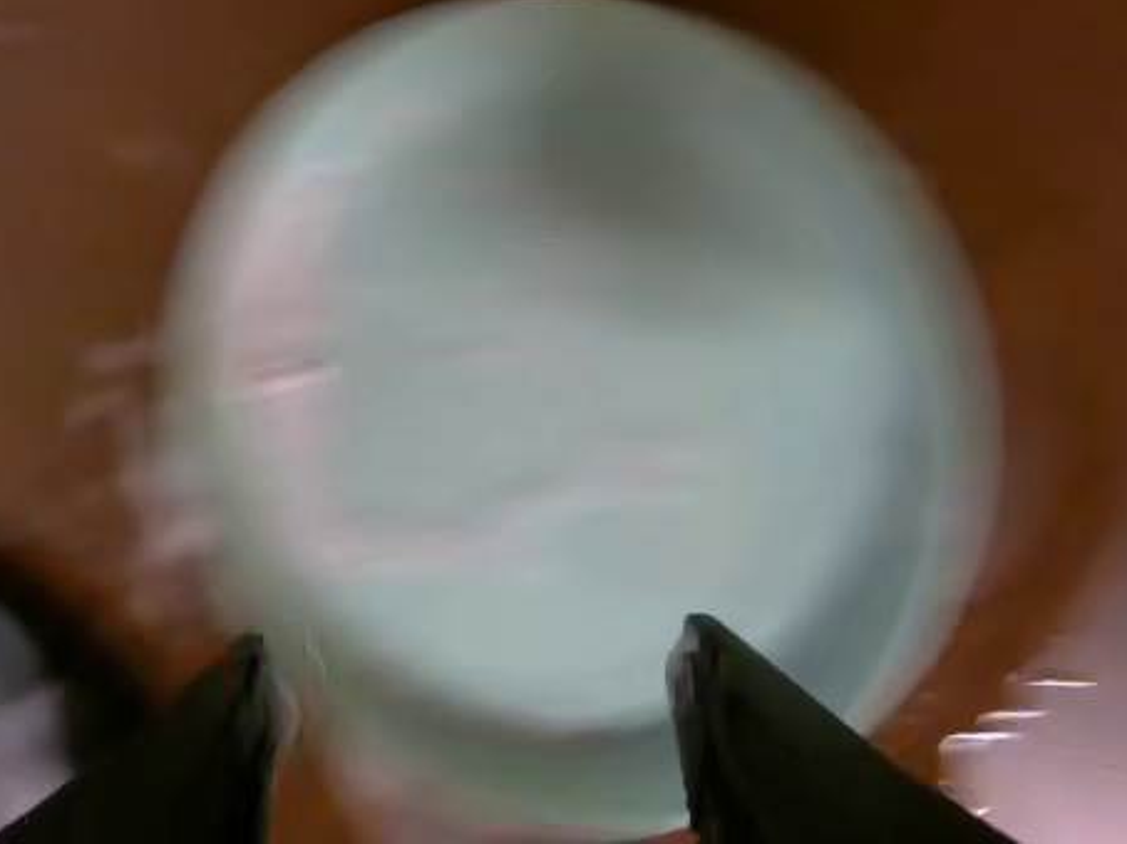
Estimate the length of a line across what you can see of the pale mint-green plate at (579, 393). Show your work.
Physical size ≈ 22.7 cm
Edges: (218, 582), (933, 219)
Size in the image = sqrt((933 - 218)^2 + (582 - 219)^2) = 802 px
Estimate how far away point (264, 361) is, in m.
0.25
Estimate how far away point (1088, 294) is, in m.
0.16
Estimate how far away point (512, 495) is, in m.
0.22
